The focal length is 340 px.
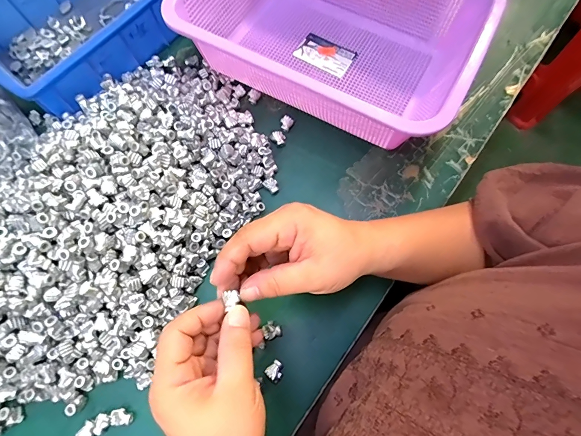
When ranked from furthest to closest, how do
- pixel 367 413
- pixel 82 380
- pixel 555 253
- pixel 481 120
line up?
pixel 481 120, pixel 82 380, pixel 555 253, pixel 367 413

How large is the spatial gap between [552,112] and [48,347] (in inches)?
59.79

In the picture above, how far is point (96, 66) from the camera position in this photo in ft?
1.227

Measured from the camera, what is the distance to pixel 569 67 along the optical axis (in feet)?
3.236

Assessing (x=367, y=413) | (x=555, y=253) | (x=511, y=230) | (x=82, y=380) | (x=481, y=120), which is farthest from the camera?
(x=481, y=120)

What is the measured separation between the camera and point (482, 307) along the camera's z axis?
8.09 inches

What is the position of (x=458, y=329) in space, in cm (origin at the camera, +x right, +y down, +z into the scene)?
(10.1, 6.7, 20.2)

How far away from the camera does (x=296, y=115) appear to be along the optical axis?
0.389 m

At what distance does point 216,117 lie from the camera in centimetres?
37.6

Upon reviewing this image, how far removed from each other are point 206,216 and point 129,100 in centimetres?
13.8

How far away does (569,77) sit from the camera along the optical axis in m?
1.041

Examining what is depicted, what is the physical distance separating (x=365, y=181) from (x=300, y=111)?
108mm

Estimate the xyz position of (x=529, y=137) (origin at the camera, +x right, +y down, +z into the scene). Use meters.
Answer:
(0.821, -0.277, 1.161)

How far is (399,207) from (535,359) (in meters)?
0.205

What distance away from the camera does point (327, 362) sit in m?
0.316

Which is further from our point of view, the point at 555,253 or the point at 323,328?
the point at 323,328

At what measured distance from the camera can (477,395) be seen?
175mm

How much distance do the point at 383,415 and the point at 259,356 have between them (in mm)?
143

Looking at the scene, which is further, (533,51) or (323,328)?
(533,51)

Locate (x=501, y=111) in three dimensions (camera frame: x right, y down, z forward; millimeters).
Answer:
(245, -123, 392)

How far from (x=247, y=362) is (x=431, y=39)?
41.2cm

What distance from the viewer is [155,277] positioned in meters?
0.306

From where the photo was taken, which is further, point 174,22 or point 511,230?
point 174,22
